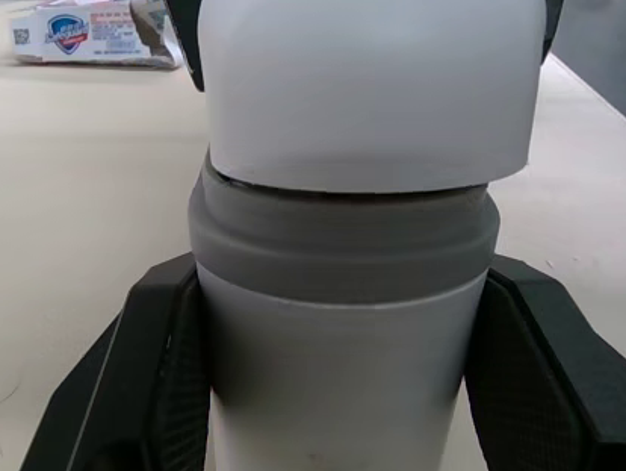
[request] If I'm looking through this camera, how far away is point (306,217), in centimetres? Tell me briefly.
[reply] The z-distance from the camera to point (306,217) is 6.6 cm.
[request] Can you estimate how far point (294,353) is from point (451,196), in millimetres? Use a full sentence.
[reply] The segment joining point (451,196) and point (294,353) has a length of 27 mm.
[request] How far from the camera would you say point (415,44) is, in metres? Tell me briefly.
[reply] The distance from the camera to point (415,44) is 0.060 m.
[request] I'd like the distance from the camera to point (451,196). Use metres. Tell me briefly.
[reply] Along the camera's viewing axis, point (451,196) is 0.068 m out.
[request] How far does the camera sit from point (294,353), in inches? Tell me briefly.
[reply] The camera sees point (294,353) at a depth of 2.9 in.
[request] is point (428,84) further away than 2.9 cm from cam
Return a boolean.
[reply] True
